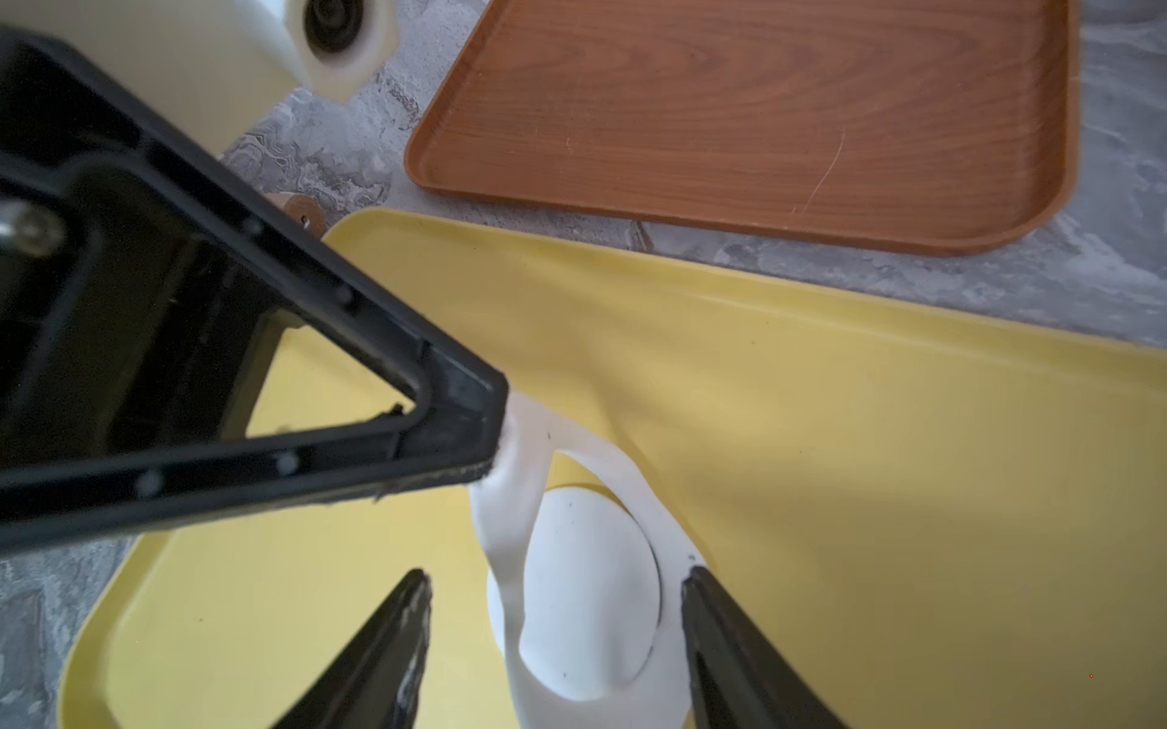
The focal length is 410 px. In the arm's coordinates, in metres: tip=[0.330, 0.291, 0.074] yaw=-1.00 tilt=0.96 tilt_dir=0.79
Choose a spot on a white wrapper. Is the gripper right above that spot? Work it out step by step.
White wrapper: pixel (586, 586)
Going straight down, the gripper lands at: (611, 587)
Offset right in the image ≈ -0.008 m
Offset up in the image ≈ 0.000 m
Image right, in the arm's axes = (cos(yaw), sin(yaw)) = (cos(-1.00), sin(-1.00)) = (0.540, -0.841)
Image up, in the arm's axes = (-sin(yaw), cos(yaw)) = (0.841, 0.540)
Move = offset right × image right + offset up × image up = -0.008 × (0.540, -0.841) + 0.000 × (0.841, 0.540) = (-0.004, 0.007) m
Target = tip + move = (0.330, 0.291) + (-0.004, 0.007) = (0.326, 0.298) m
Length of the move = √((-0.004)² + 0.007²) = 0.008 m
Lined up (within 0.02 m)? 0.008 < 0.02, so yes
